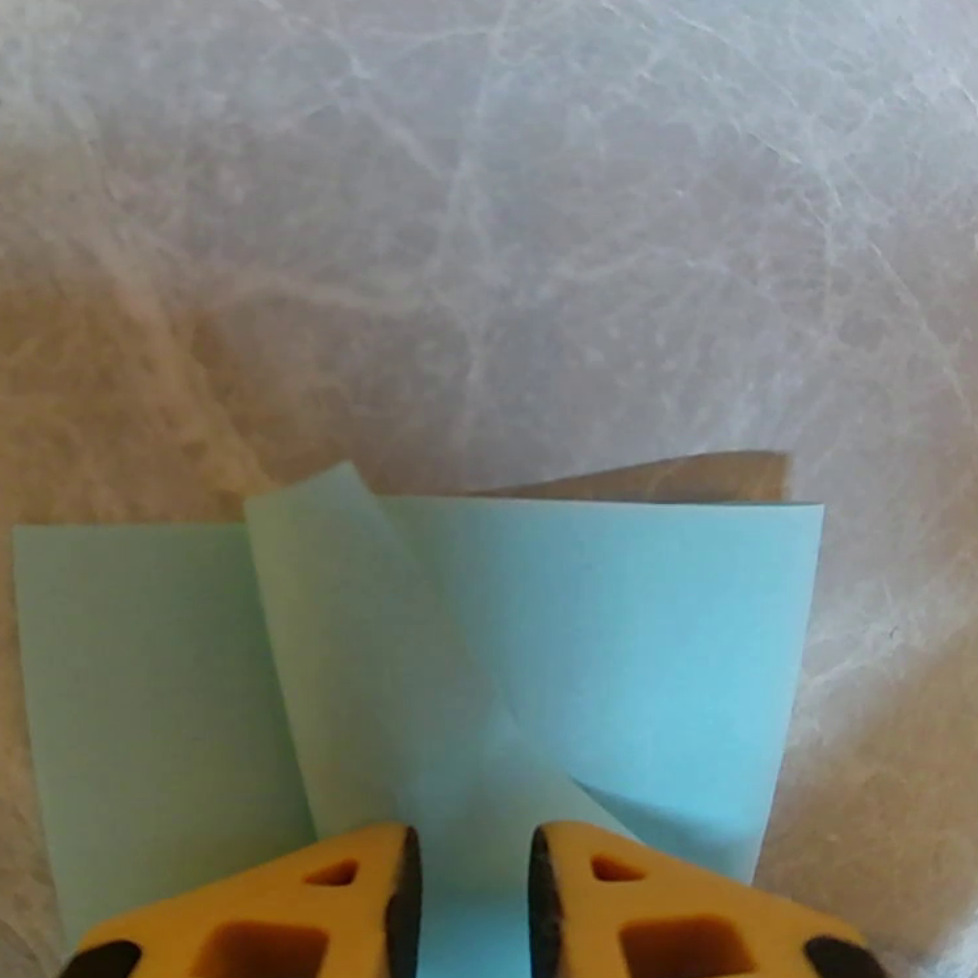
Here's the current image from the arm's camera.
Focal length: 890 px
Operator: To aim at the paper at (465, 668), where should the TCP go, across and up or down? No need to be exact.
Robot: right 1 cm / up 1 cm
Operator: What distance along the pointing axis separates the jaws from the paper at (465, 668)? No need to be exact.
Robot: 1 cm
